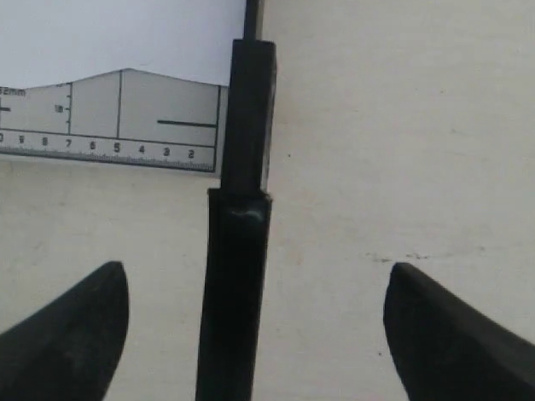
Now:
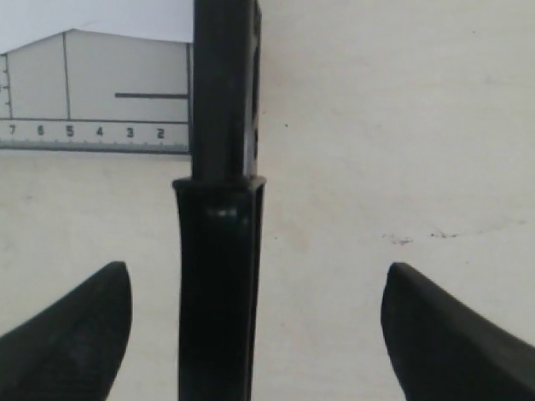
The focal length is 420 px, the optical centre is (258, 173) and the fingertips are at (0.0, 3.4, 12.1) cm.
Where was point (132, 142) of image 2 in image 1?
[167, 160]
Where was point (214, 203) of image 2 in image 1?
[238, 208]
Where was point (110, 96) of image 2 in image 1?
[153, 122]
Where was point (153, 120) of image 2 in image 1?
[186, 143]
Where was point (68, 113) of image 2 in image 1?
[117, 133]
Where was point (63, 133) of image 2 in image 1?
[111, 149]
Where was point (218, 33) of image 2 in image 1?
[248, 80]
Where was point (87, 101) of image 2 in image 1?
[134, 125]
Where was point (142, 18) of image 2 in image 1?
[185, 64]
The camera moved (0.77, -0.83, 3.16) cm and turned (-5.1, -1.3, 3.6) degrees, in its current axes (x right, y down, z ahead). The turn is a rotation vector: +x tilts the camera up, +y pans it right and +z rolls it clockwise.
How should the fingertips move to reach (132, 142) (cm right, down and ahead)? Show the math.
Same point in image 1: (167, 160)
Lens distortion: small
Corrected for the turn = (167, 160) rotated by (5.1, 1.3, -3.6) degrees = (175, 128)
Disparity in x = 175 - 132 = 43 px
Pixels from centre = 175 - 258 = -83 px
Depth = (focal length * move right - pixels from centre * move ahead) / disparity = (420 * 0.77 - (-83) * 3.16) / 43 = (323.4 - (-262.28)) / 43 = 585.68 / 43 = 13.6 cm
Right of the camera = (x - centre x) * depth / focal length = (132 - 258) * 13.6 / 420 = -4.1 cm
Down from the camera = (y - centre y) * depth / focal length = (142 - 173) * 13.6 / 420 = -1.0 cm
From the fingertips = (right, down, depth) - fingertips = (-4.1, -1.0, 13.6) - (0.0, 3.4, 12.1) = (-4.1, -4.4, 1.5) cm
Is that point where the fingertips would close? no
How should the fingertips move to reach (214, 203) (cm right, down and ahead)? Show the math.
Same point in image 1: (238, 208)
Lens distortion: small
Corrected for the turn = (238, 208) rotated by (5.1, 1.3, -3.6) degrees = (249, 171)
Disparity in x = 249 - 214 = 35 px
Pixels from centre = 249 - 258 = -9 px
Depth = (focal length * move right - pixels from centre * move ahead) / disparity = (420 * 0.77 - (-9) * 3.16) / 35 = (323.4 - (-28.44)) / 35 = 351.84 / 35 = 10.1 cm
Right of the camera = (x - centre x) * depth / focal length = (214 - 258) * 10.1 / 420 = -1.1 cm
Down from the camera = (y - centre y) * depth / focal length = (203 - 173) * 10.1 / 420 = 0.7 cm
From the fingertips = (right, down, depth) - fingertips = (-1.1, 0.7, 10.1) - (0.0, 3.4, 12.1) = (-1.1, -2.7, -2.0) cm
Is that point where the fingertips would close? no
